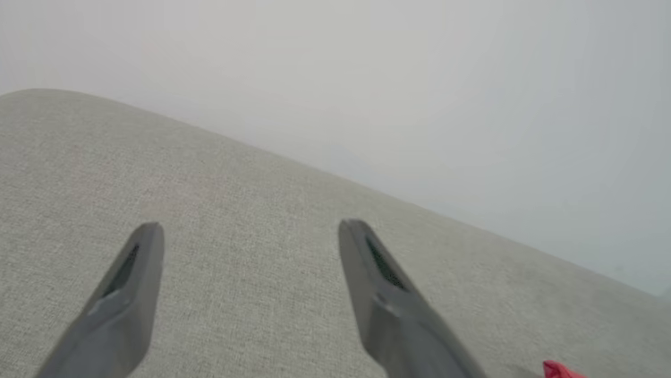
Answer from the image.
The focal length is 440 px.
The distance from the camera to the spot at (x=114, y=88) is 24.1 in.
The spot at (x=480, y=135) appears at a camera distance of 27.1 in.
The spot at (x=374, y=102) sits 25.7 in from the camera.
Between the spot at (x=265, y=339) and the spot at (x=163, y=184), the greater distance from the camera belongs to the spot at (x=163, y=184).
